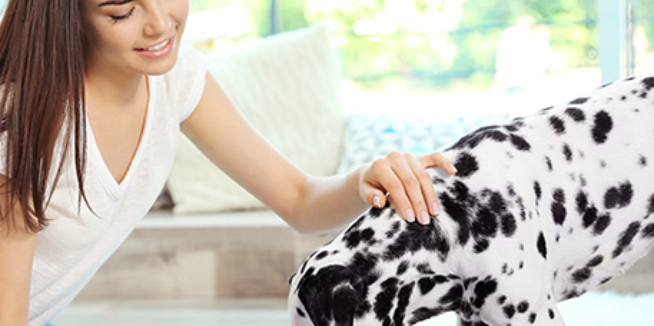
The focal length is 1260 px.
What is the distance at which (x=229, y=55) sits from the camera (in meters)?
4.91

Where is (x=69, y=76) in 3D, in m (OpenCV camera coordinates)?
(-0.39, -0.13, 1.89)

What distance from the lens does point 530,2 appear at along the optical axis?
635cm

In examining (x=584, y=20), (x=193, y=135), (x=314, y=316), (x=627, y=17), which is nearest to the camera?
(x=314, y=316)

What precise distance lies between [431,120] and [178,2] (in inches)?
122

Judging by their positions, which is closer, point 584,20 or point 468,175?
point 468,175

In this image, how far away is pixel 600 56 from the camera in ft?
14.6

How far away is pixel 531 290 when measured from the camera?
6.22ft

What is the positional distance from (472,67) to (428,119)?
2.10 ft

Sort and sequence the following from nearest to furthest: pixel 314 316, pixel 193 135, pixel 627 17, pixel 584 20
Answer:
pixel 314 316 → pixel 193 135 → pixel 627 17 → pixel 584 20

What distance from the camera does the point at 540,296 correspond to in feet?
6.24

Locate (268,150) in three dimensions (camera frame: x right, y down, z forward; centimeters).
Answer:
(-11, -2, 233)

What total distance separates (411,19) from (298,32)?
1356mm

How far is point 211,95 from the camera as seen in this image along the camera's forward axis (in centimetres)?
230

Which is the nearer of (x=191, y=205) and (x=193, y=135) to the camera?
(x=193, y=135)

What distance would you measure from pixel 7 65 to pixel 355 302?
64 centimetres

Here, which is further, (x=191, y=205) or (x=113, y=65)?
(x=191, y=205)

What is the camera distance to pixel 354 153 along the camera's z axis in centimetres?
479

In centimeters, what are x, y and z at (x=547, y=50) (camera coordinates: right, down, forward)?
(97, -49, 565)

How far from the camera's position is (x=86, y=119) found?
1969 mm

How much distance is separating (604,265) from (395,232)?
40cm

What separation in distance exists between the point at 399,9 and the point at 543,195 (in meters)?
4.37

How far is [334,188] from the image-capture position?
2185 millimetres
